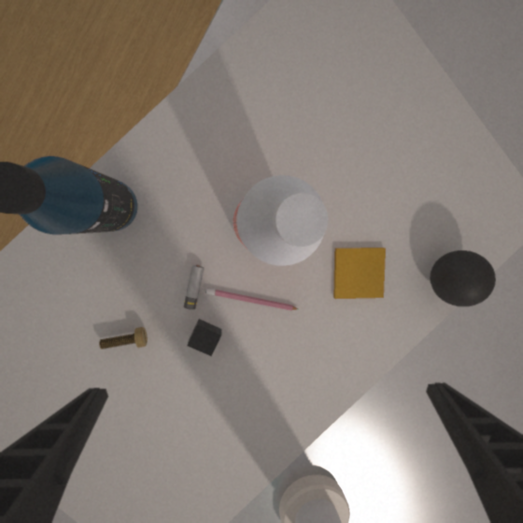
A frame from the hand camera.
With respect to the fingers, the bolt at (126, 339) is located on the left.
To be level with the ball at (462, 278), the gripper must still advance twenty-four centimetres.
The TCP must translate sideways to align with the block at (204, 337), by seven centimetres to the left.
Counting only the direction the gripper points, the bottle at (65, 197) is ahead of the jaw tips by fifteen centimetres.
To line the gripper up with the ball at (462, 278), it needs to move twenty-two centimetres to the right.
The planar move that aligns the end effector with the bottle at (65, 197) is fourteen centimetres to the left and two centimetres up.
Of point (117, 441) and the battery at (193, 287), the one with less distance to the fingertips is the battery at (193, 287).
